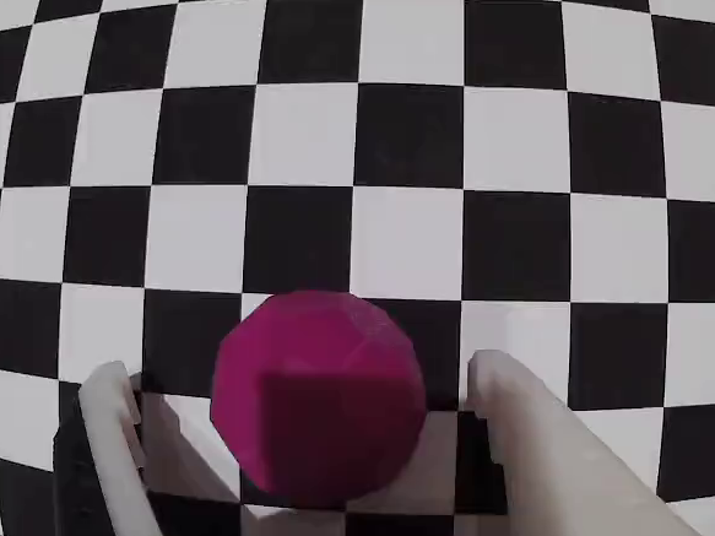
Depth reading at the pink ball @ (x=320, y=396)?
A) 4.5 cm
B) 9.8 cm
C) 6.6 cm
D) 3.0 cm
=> B)
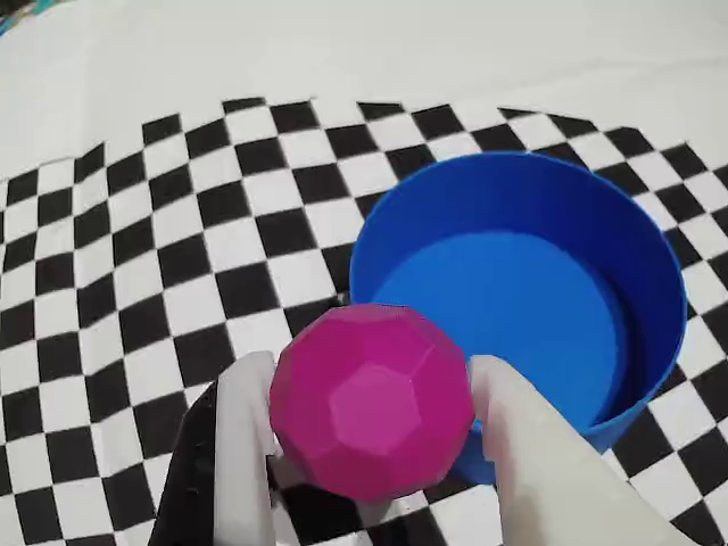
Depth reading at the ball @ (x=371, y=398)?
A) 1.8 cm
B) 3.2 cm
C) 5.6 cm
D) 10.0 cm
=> D)
